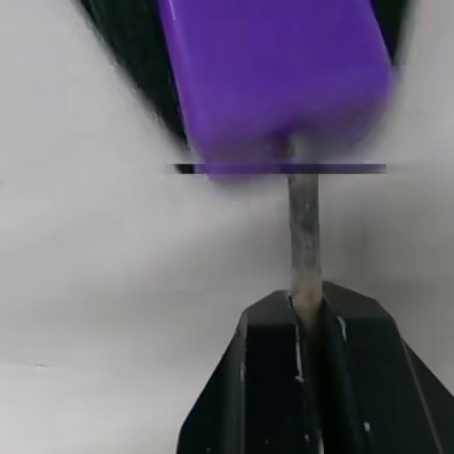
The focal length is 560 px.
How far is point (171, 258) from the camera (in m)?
0.10
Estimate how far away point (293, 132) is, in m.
0.08
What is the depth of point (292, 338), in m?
0.08
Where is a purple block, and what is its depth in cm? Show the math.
Location: (276, 48)
Edges: (171, 59), (373, 17)
Apparent size = √((373 - 171)² + (59 - 17)²) = 206 px
Actual size ≈ 3.0 cm
Depth = focal length · actual size / apparent size = 560 · 3.0 / 206 = 8.2 cm
